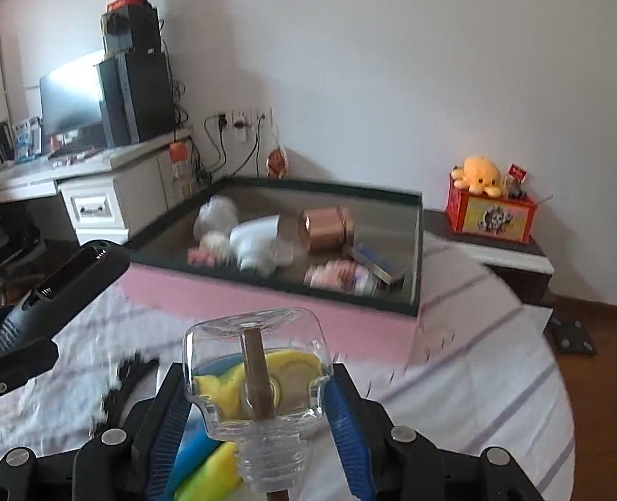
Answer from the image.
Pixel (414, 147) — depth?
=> 1253mm.
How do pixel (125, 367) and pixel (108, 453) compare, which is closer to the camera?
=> Pixel (108, 453).
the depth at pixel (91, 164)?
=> 938mm.
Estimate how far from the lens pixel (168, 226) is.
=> 367mm.
